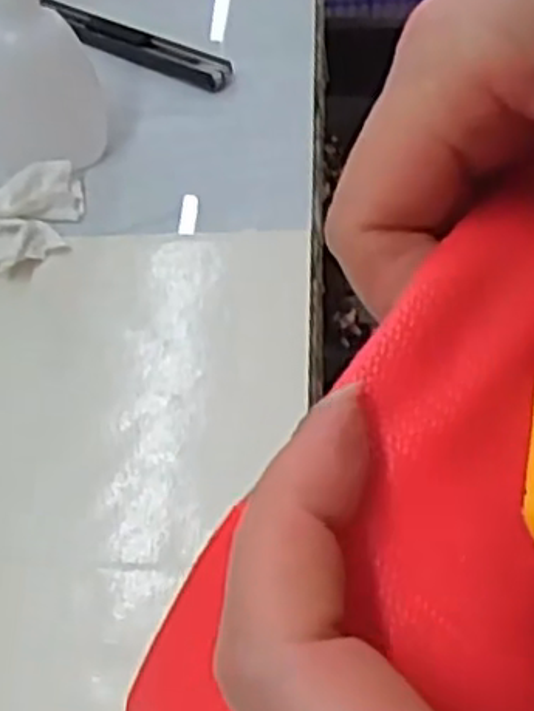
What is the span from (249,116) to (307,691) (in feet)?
0.96

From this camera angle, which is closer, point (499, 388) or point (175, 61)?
point (499, 388)

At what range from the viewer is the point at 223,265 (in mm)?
325

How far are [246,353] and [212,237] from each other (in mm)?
54

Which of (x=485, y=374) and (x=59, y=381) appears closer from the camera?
(x=485, y=374)

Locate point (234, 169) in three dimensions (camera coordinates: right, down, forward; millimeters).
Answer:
(-12, -71, 366)

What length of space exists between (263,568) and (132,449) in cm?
14.2

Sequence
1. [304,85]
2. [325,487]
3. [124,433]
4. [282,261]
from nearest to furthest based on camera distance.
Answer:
[325,487]
[124,433]
[282,261]
[304,85]

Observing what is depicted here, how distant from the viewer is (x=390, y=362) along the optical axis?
0.555 ft

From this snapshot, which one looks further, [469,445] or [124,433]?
[124,433]

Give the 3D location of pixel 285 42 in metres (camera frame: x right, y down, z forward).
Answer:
(0.008, -0.140, 0.423)

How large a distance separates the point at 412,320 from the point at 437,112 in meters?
0.04

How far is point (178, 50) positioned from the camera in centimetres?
40.8

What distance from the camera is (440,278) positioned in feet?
0.58

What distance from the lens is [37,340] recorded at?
31.0 centimetres

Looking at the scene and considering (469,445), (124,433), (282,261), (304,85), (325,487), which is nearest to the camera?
(325,487)

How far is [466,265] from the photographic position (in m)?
0.18

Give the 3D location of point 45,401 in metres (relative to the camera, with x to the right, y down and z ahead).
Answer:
(-0.067, 0.014, 0.296)

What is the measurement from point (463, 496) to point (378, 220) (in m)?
0.05

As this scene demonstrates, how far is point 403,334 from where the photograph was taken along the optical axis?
0.17 metres

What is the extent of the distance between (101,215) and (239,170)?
0.181ft

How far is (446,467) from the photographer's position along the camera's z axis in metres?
0.17

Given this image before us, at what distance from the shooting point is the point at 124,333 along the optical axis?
0.31 meters
